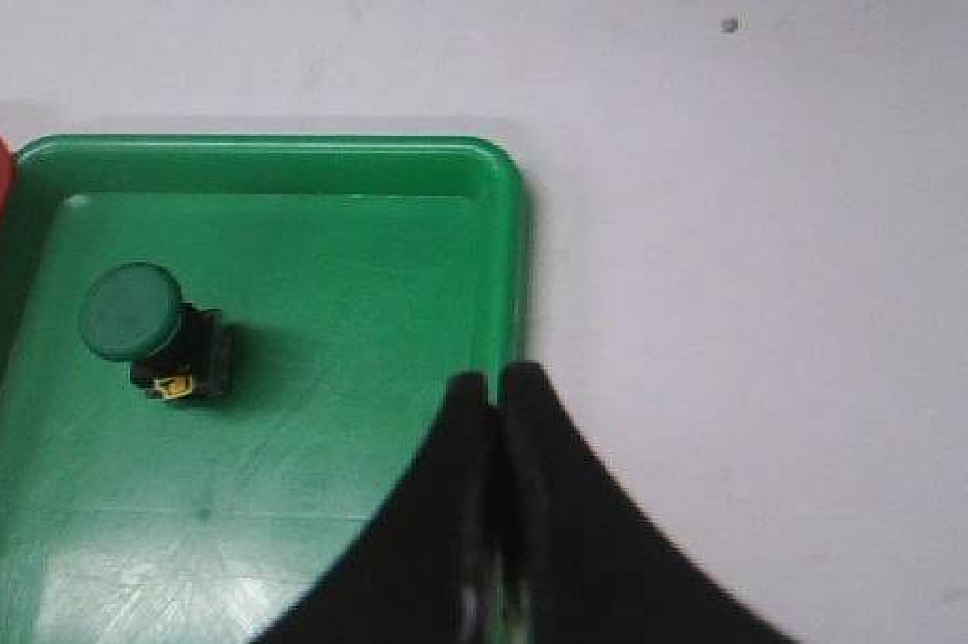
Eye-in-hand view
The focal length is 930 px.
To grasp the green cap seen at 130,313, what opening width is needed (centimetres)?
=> Just about 4cm.
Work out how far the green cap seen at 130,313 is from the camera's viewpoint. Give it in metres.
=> Somewhere near 0.34m.
